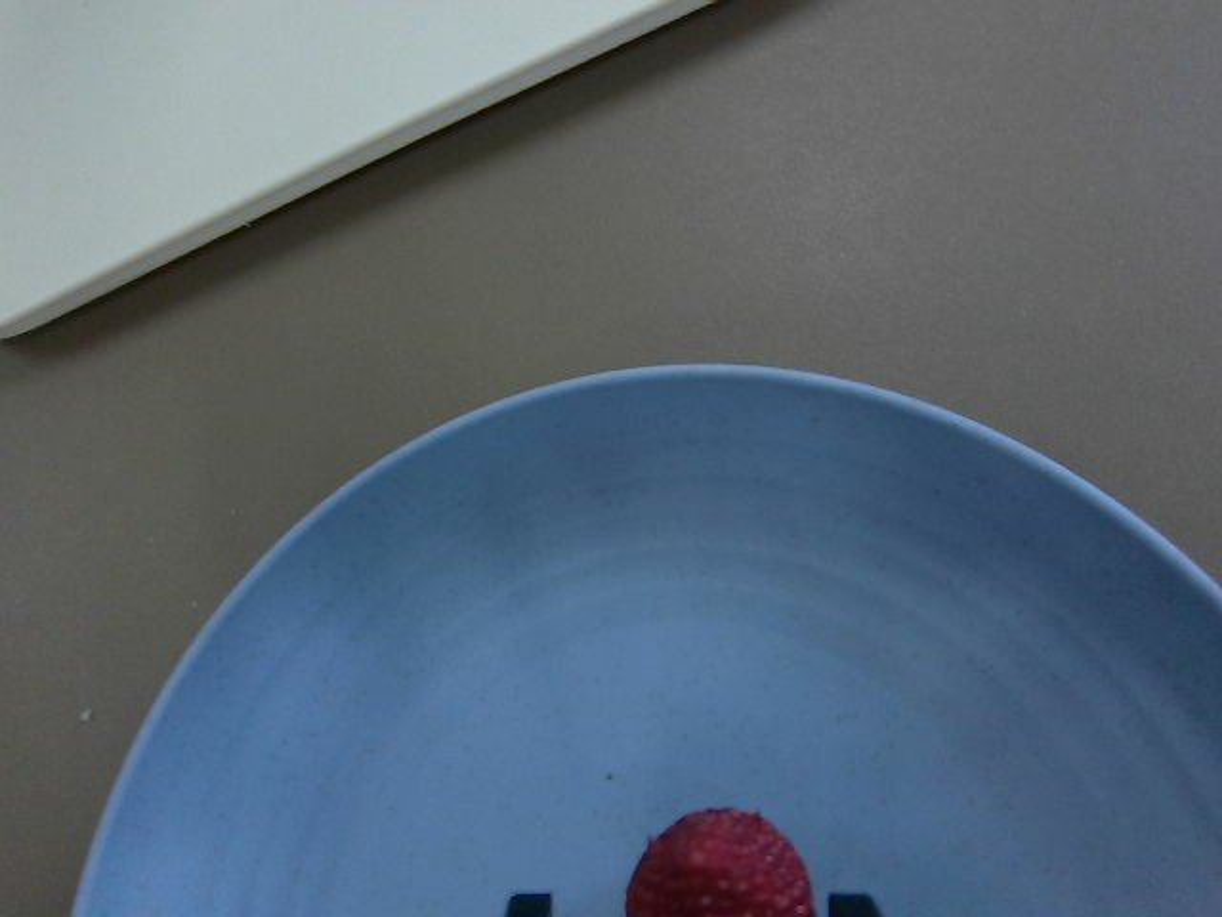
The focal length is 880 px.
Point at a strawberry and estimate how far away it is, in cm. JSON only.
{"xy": [722, 860], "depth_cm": 14.4}
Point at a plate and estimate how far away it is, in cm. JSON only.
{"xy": [631, 600], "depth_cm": 18.6}
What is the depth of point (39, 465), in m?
0.246
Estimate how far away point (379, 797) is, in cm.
18.4
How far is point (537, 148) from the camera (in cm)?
24.0
